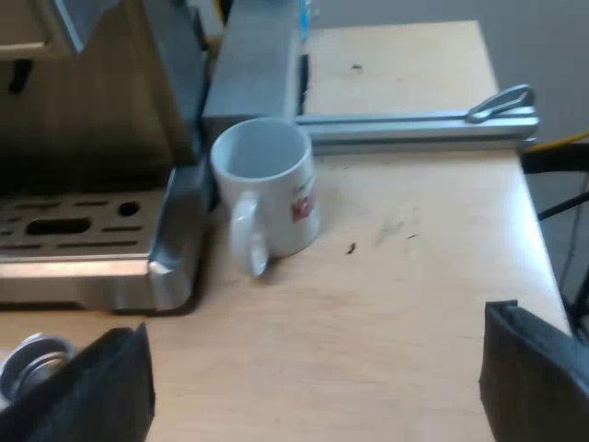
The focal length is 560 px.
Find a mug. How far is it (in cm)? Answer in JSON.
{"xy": [271, 185], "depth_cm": 43.4}
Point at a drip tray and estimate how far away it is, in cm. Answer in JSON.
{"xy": [84, 240], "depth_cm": 45.7}
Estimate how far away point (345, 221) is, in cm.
52.5
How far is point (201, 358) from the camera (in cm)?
43.8
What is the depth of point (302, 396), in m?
0.408
